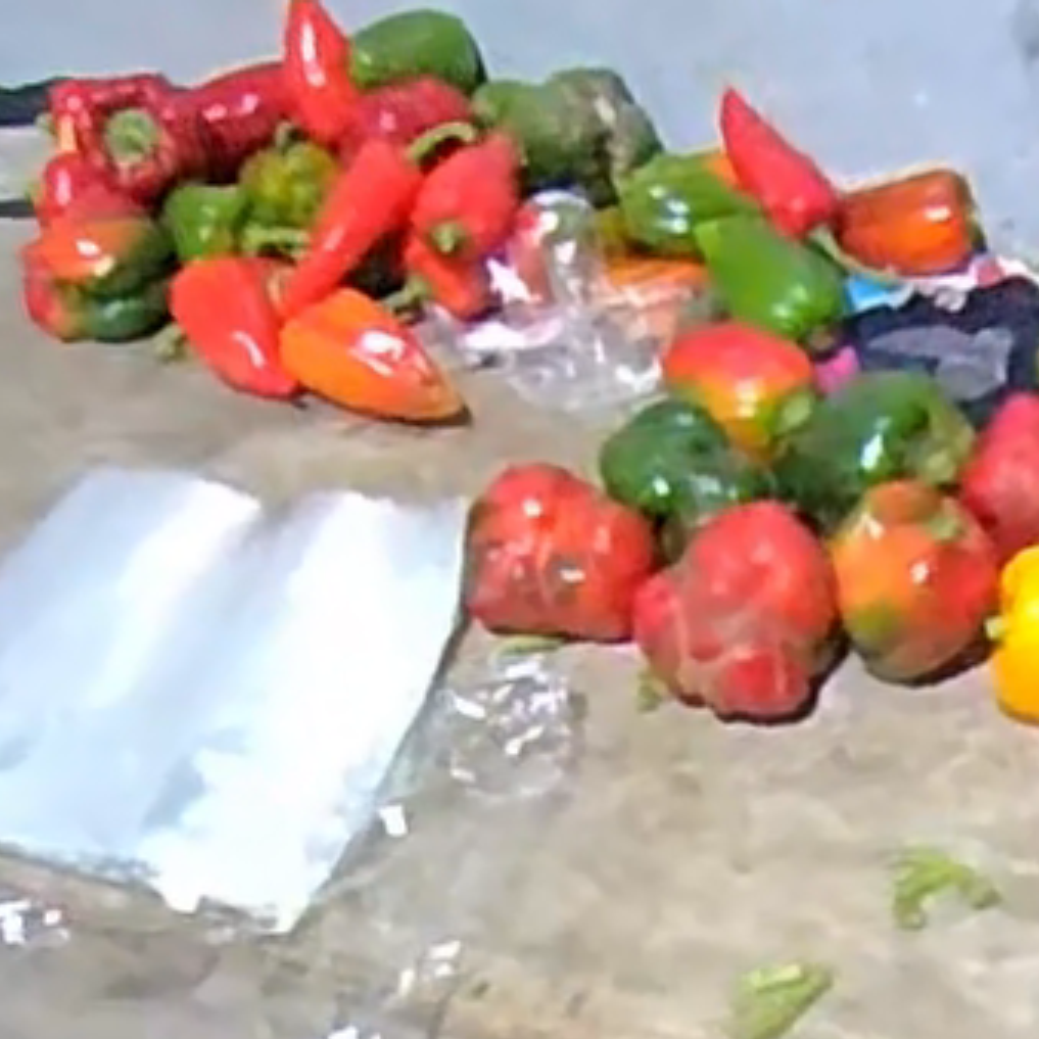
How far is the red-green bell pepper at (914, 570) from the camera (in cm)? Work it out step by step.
Opposite edges: (911, 480), (911, 684)
True size ≈ 6.7 cm
Size in pixels = 684 - 480 = 204 px
Focal length ≈ 1970 px
Depth = focal length · true size / size in pixels = 1970 · 6.7 / 204 = 64.7 cm
